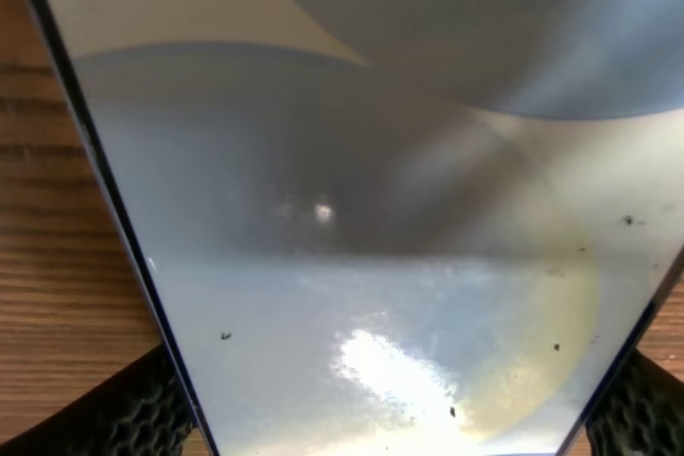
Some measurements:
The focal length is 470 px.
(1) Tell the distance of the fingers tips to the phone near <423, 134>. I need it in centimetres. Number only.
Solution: 6.1
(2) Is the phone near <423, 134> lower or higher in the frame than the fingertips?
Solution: higher
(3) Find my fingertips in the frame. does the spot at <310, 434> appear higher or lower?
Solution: lower
